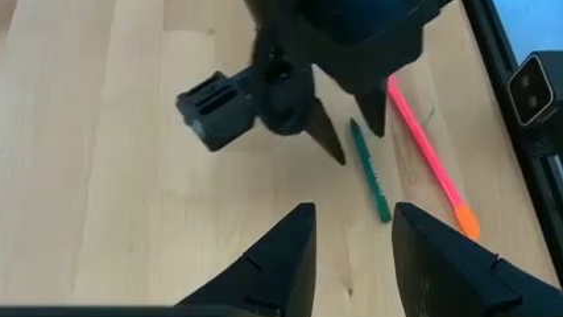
pixel (x=193, y=119) depth - 23.8 cm
pixel (x=357, y=185) depth - 32.3 cm
pixel (x=42, y=241) depth - 32.0 cm
pixel (x=375, y=287) depth - 28.9 cm
